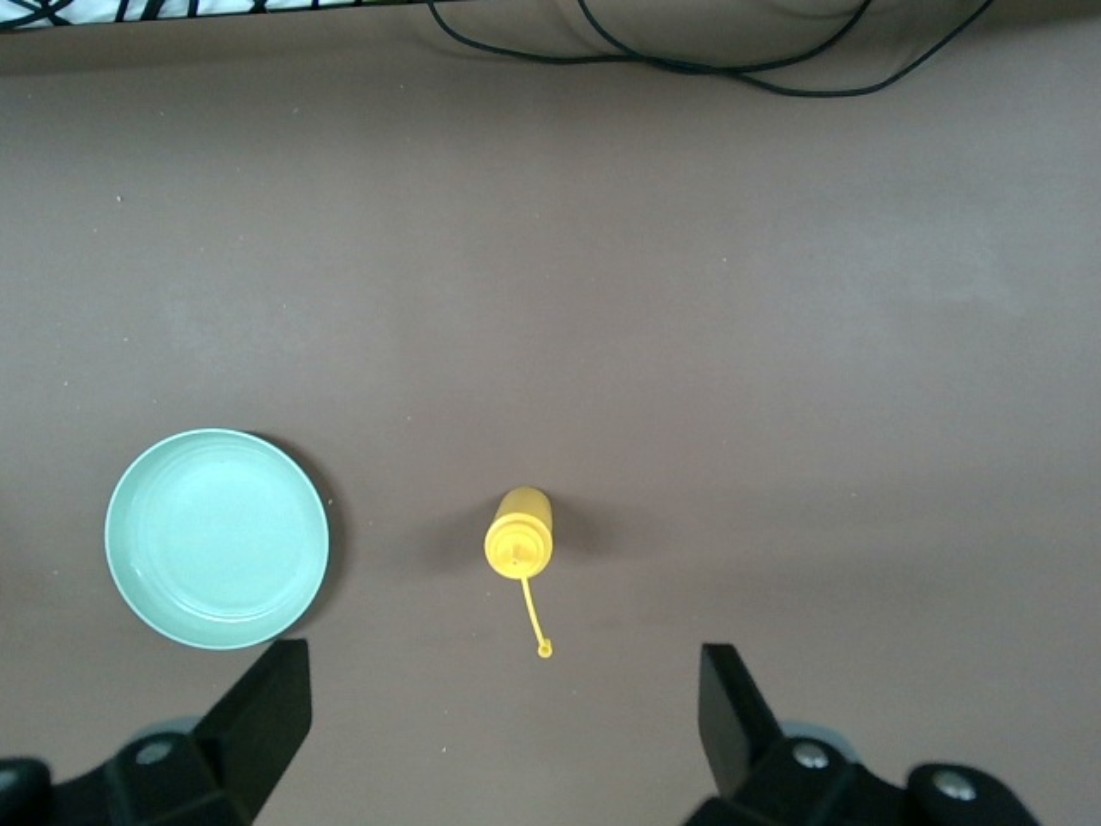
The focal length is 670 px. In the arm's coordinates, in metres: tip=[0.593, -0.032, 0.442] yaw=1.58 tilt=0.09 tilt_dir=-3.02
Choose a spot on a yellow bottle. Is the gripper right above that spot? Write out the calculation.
Yellow bottle: pixel (518, 537)
Going straight down, the gripper lands at: (543, 469)
Offset right in the image ≈ -0.014 m
Offset up in the image ≈ -0.031 m
Image right, in the arm's axes = (cos(yaw), sin(yaw)) = (cos(1.58), sin(1.58)) = (-0.009, 1.000)
Image up, in the arm's axes = (-sin(yaw), cos(yaw)) = (-1.000, -0.009)
Move = offset right · image right + offset up · image up = -0.014 · (-0.009, 1.000) + (-0.031) · (-1.000, -0.009) = (0.031, -0.014) m
New position = tip + move = (0.593, -0.032) + (0.031, -0.014) = (0.624, -0.046) m
Distance to move = √(0.031² + (-0.014)²) = 0.034 m
Lined up (within 0.02 m)? 0.034 ≥ 0.02, so no
